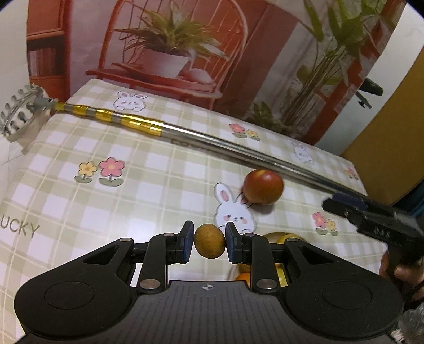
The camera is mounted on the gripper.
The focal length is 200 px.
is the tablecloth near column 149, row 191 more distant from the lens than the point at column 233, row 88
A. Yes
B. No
B

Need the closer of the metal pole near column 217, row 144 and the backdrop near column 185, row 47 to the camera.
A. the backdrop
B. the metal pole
B

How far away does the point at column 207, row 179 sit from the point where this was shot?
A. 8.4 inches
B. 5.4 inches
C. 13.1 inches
C

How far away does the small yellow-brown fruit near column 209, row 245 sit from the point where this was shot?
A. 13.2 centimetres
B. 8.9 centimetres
A

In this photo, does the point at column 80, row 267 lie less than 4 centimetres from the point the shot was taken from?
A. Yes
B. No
B

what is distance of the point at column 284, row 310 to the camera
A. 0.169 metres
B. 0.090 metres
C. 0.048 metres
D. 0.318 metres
C

